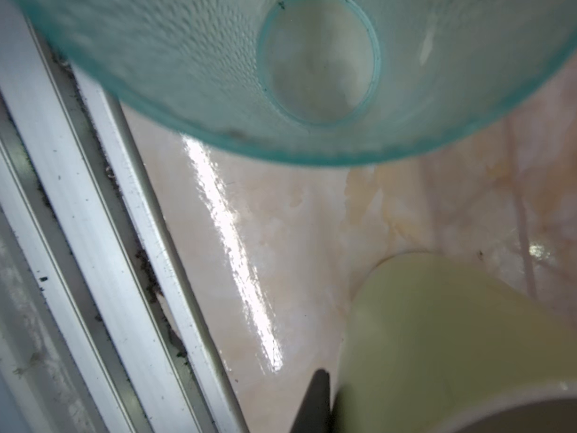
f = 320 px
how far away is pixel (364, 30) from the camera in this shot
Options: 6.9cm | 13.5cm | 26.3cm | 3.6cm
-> 13.5cm
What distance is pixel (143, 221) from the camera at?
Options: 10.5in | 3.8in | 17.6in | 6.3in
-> 6.3in
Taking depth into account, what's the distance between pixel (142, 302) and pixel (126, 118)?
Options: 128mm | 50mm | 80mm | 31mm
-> 80mm
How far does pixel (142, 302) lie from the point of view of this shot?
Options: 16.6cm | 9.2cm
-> 16.6cm
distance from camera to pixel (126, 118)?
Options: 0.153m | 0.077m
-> 0.153m
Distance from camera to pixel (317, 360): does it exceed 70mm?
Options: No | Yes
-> Yes
